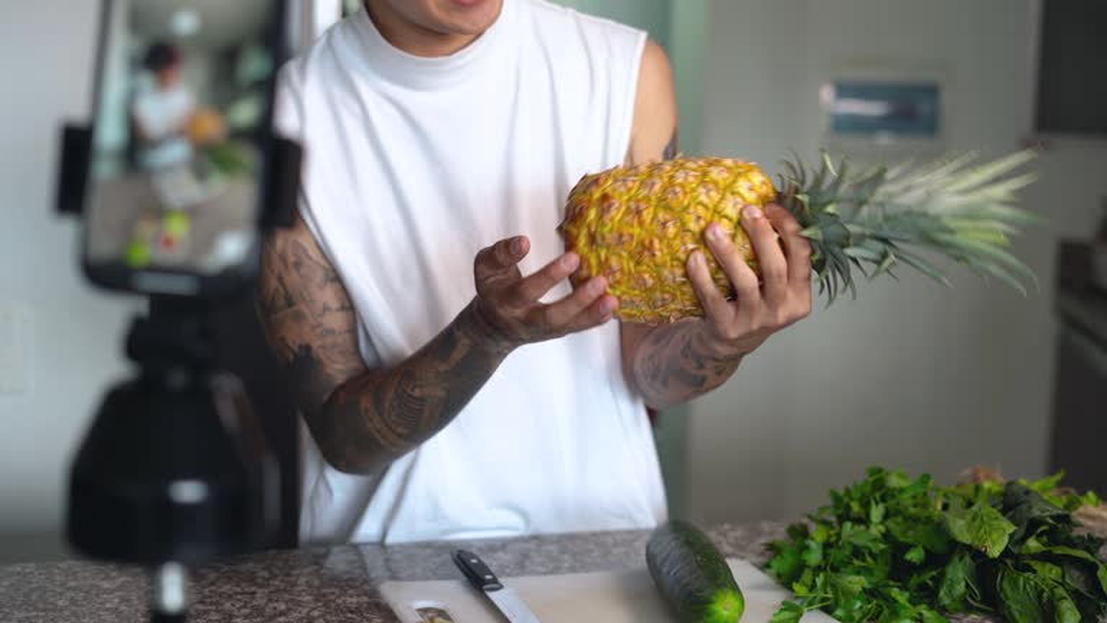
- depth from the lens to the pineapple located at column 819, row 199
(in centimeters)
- 139.2 cm
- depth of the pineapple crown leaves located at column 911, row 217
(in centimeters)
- 136.9 cm
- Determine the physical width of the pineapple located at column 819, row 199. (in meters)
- 0.117 m
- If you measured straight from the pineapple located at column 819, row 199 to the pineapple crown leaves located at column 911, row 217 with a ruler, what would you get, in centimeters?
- 7.2 cm
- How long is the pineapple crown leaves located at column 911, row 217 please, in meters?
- 0.193 m
